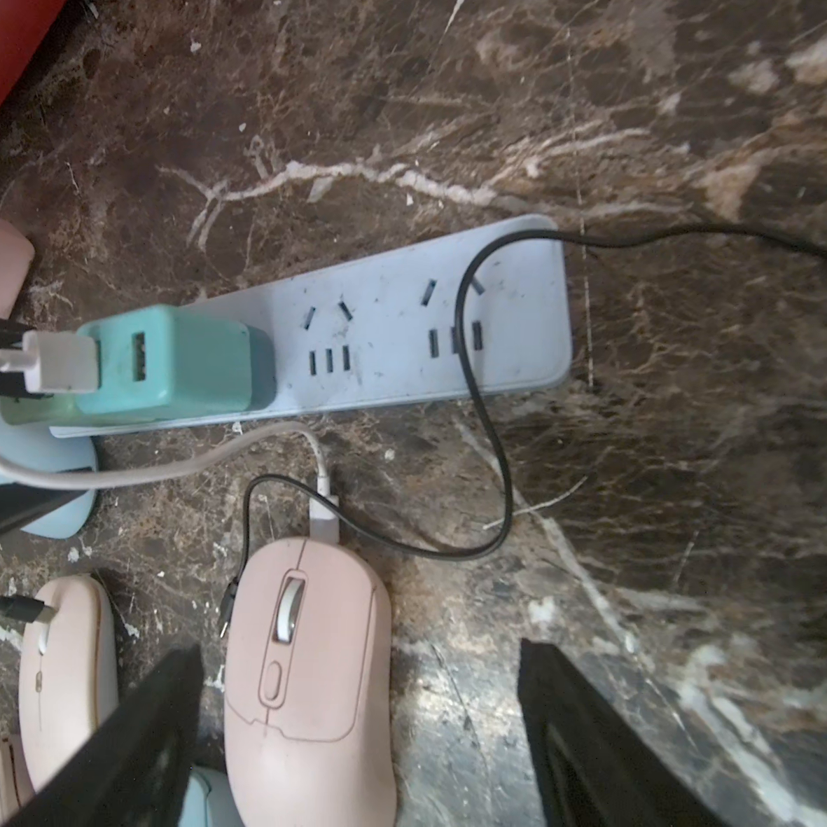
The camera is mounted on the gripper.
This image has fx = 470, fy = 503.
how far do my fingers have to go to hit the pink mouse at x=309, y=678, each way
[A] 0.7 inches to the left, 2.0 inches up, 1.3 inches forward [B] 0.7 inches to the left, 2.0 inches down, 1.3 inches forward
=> B
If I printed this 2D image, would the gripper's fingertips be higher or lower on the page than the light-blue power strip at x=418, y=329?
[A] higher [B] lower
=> B
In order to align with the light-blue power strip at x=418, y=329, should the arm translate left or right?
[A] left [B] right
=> B
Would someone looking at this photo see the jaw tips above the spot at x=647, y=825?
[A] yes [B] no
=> A
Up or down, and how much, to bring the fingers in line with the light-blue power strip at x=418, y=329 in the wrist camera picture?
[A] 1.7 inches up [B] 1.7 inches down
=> A
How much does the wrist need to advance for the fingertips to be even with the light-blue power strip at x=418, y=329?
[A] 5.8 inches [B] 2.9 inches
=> B
